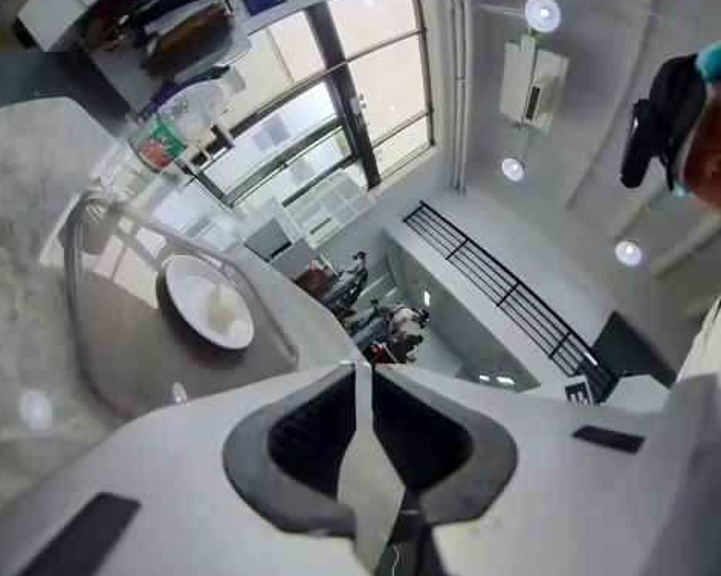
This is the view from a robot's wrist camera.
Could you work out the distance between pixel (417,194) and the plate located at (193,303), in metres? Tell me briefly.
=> Straight line: 5.9 m.
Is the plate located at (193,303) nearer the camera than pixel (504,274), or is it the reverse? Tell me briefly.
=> Closer: the plate located at (193,303)
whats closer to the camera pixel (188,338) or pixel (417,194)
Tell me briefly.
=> Looks like pixel (188,338).
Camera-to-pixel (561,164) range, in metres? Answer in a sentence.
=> I'd say 3.5 m.
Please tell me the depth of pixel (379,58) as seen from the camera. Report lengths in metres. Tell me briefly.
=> Approximately 2.6 m.
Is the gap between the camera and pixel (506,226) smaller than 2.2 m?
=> no
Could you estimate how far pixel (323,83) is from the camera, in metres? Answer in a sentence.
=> The camera is 2.6 m from pixel (323,83).
